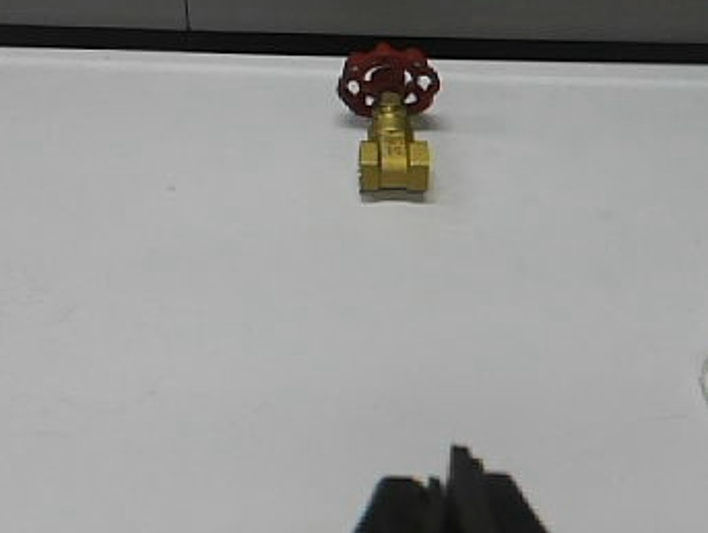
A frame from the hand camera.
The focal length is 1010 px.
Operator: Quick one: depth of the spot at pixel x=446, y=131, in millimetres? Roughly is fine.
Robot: 539
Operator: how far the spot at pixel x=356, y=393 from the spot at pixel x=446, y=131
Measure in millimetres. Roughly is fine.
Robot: 184
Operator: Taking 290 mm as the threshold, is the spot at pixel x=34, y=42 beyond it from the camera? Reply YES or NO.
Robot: YES
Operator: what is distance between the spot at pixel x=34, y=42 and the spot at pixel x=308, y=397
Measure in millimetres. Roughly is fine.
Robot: 292
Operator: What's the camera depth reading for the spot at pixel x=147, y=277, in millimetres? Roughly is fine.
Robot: 456
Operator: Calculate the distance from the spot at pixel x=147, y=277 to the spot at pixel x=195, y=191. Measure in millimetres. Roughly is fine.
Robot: 61
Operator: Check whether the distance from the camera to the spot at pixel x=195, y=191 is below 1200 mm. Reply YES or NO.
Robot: YES
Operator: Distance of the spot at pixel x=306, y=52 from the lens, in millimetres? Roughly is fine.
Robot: 590
